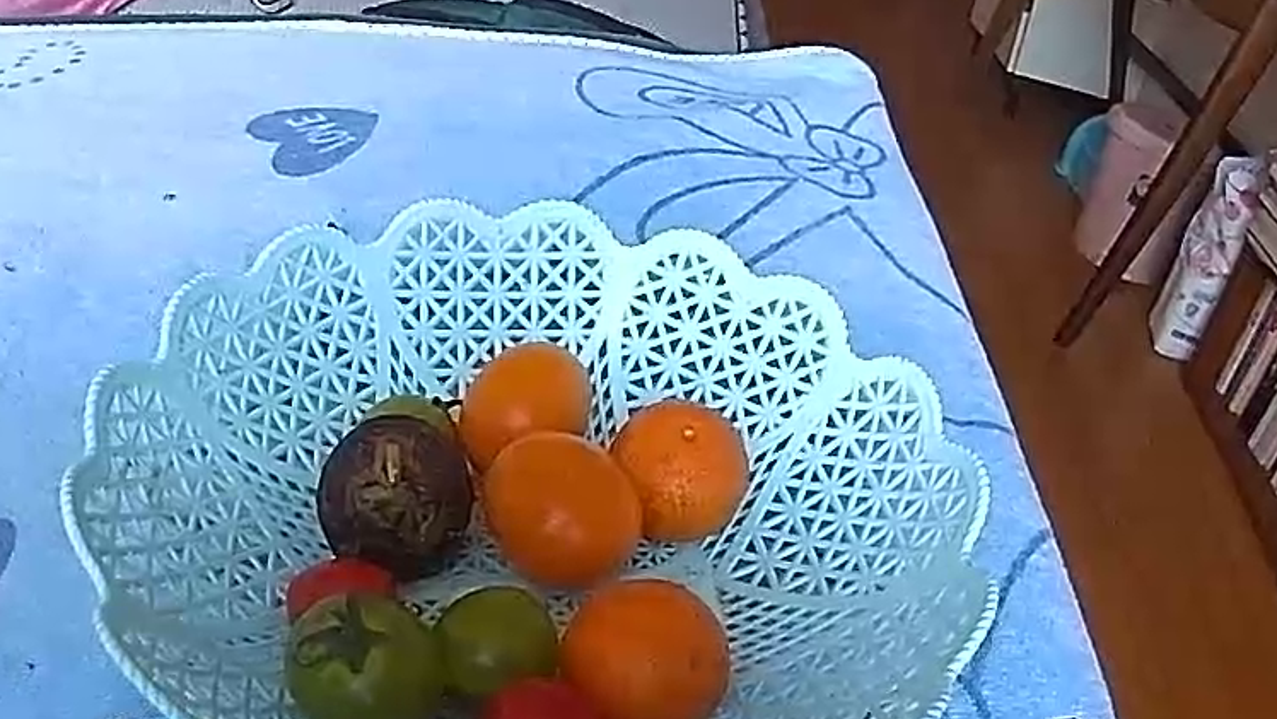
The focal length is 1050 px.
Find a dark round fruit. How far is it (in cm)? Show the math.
Position in the image: (393, 491)
Endpoints: (325, 464), (468, 520)
Span in pixels = sqrt((468 - 325)**2 + (520 - 464)**2) = 154 px
Physical span ~ 3.8 cm
Depth = focal length * physical span / span in pixels = 1050 * 3.8 / 154 = 25.9 cm
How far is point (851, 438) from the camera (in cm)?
28.8
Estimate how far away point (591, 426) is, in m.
0.318
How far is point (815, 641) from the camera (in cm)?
25.4
